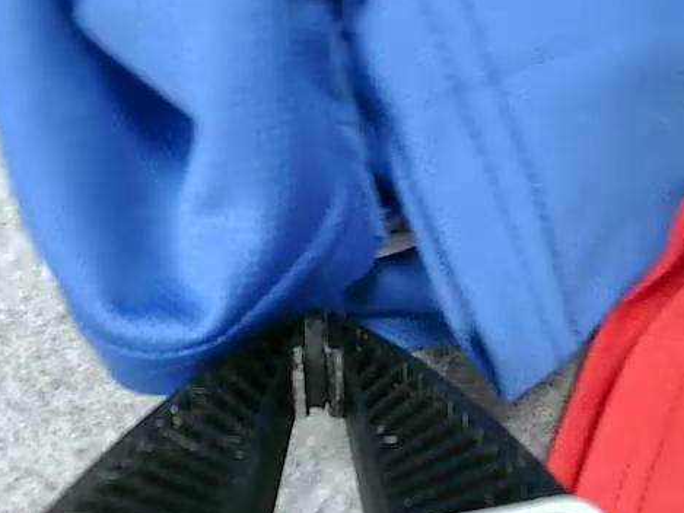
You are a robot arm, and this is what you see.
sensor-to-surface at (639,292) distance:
135 millimeters.
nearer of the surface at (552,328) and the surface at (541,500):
The surface at (541,500).
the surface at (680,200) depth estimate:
128 millimeters.
